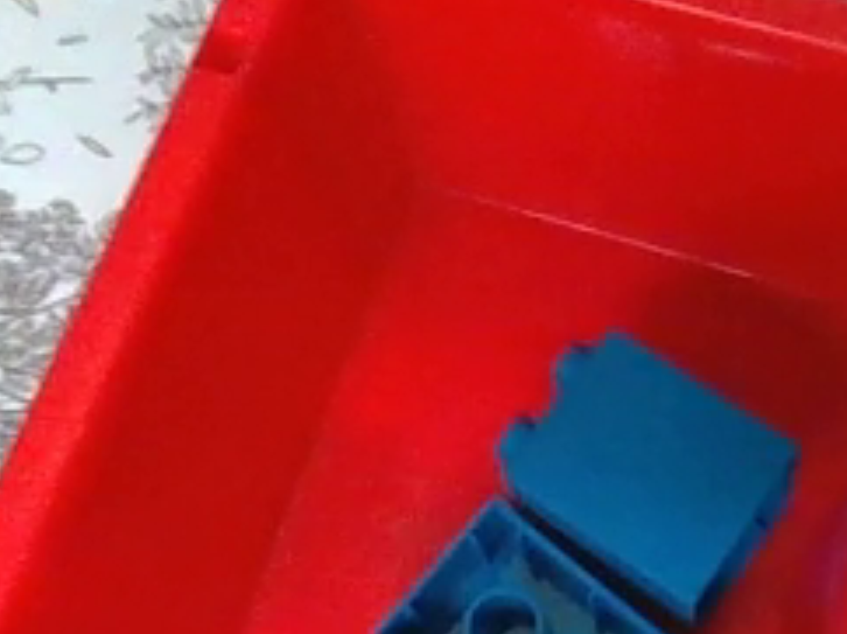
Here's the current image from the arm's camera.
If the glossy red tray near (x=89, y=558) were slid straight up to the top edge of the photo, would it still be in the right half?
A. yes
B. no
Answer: B. no
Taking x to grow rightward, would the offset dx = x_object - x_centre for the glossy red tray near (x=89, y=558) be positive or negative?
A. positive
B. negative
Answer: B. negative
